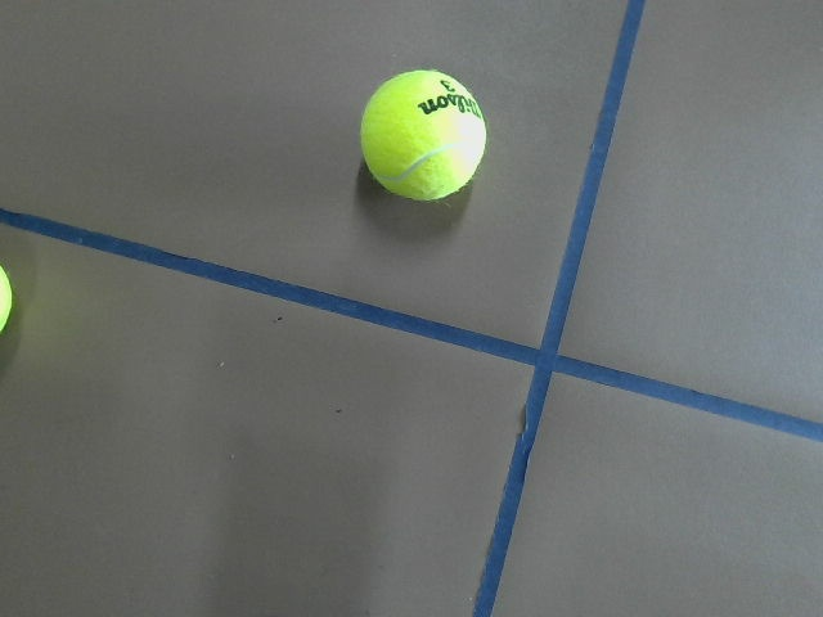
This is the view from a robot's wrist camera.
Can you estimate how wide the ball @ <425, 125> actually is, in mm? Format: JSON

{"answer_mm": 65}

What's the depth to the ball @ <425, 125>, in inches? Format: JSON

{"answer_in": 11.7}

